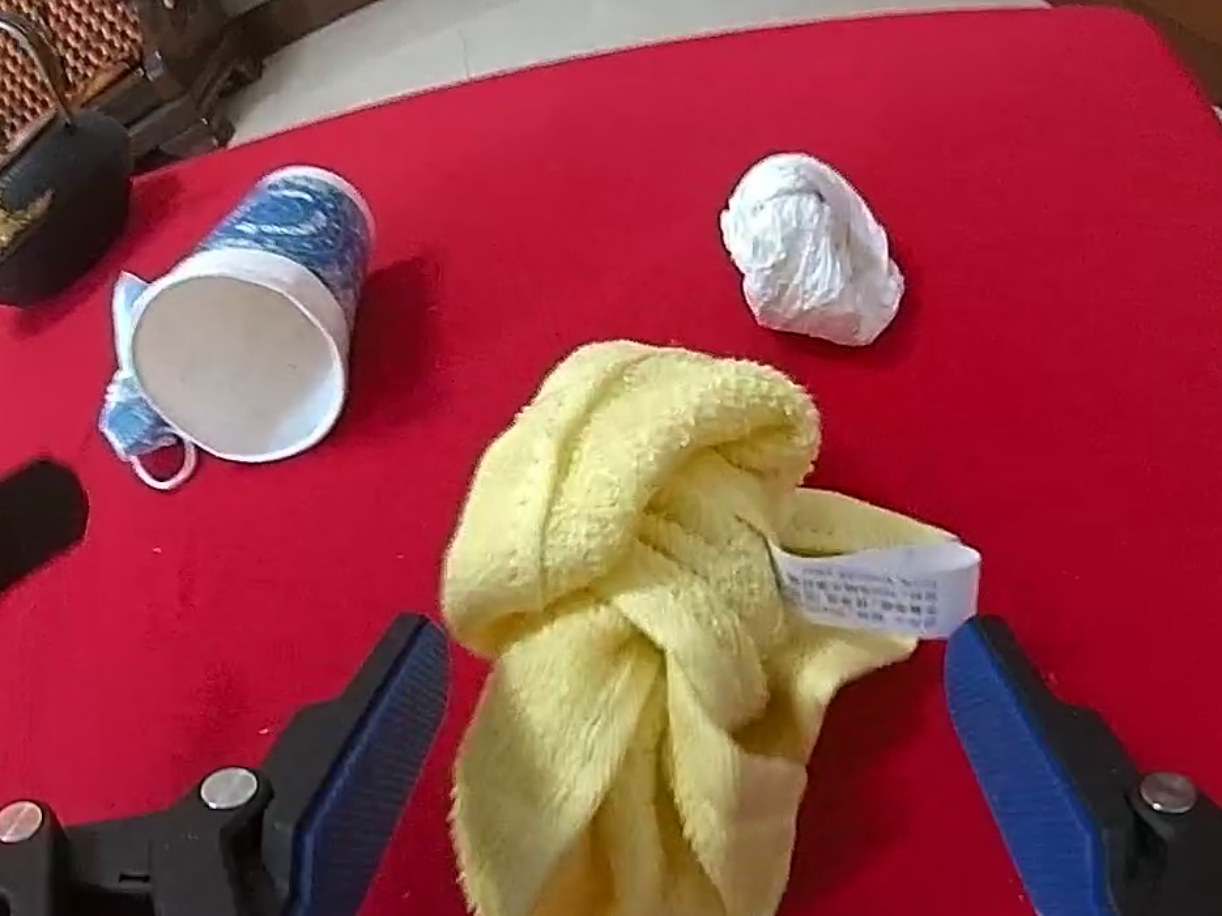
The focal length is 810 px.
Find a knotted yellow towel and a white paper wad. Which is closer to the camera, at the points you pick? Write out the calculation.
Knotted yellow towel: pixel (648, 690), depth ≈ 10.9 cm
White paper wad: pixel (812, 269), depth ≈ 17.8 cm
Depths: 10.9 < 17.8
Answer: knotted yellow towel
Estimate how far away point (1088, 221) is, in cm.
20.4
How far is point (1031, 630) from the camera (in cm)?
13.8
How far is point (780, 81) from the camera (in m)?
0.291
